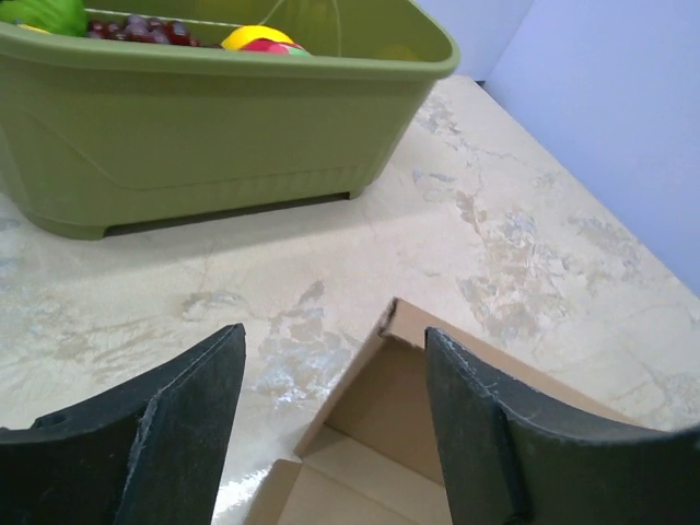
Input: In the image, is the cardboard at pixel x=368, y=469 down or up with respect to the green tub at pixel x=123, y=133?
Output: Down
Input: I'm trying to figure out the layout here. Is the green tub at pixel x=123, y=133 on the left or the right of the cardboard at pixel x=368, y=469 in the photo?
Output: Left
Input: Will moving the gripper forward by 10 centimetres undershoot the green tub at pixel x=123, y=133 at the fingertips? Yes or no?
Output: Yes
